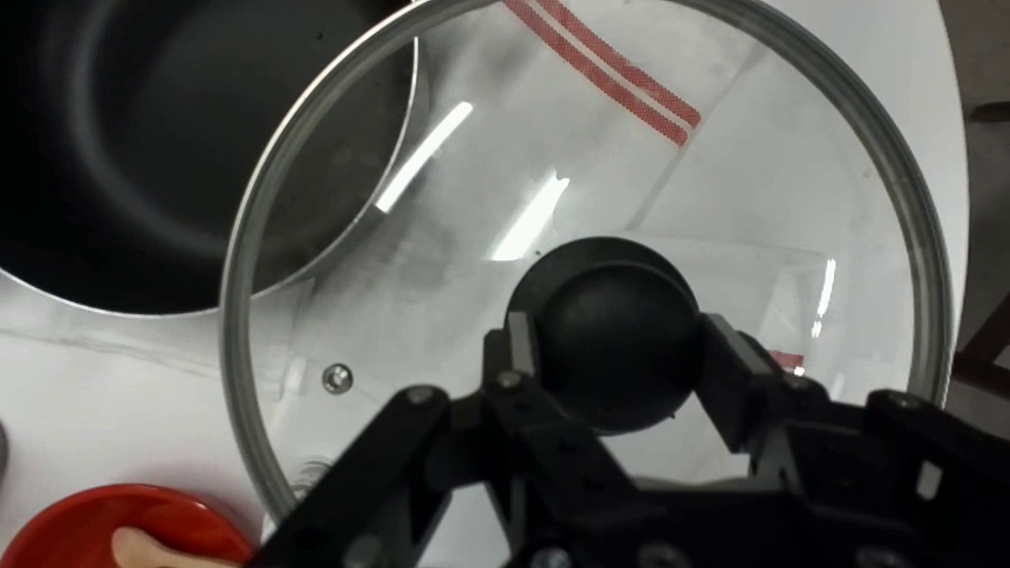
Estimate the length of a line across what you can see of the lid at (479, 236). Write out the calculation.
Real size ~ 24.1 cm
Opposite edges: (224, 281), (914, 160)
Size in pixels = sqrt((914 - 224)**2 + (281 - 160)**2) = 701 px
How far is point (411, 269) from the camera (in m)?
0.375
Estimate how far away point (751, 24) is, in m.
0.204
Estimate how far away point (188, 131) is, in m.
0.358
